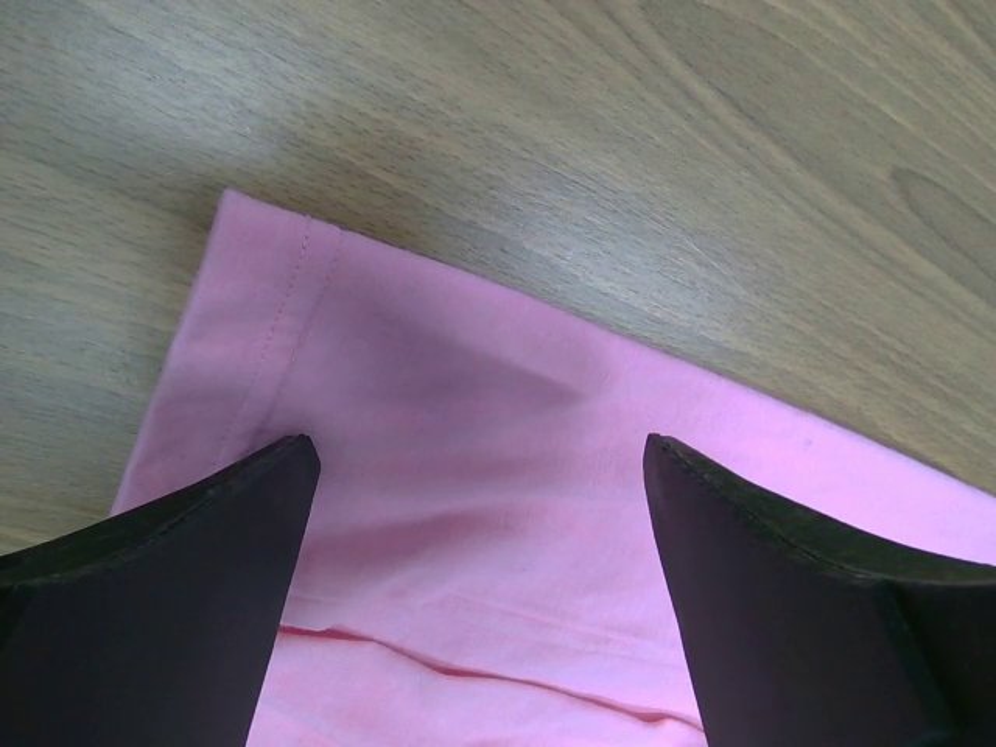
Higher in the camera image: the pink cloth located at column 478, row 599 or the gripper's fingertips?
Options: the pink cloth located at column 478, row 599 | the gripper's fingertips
the gripper's fingertips
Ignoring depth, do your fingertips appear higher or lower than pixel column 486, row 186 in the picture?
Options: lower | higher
lower
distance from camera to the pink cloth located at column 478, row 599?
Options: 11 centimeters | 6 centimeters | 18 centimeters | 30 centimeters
18 centimeters
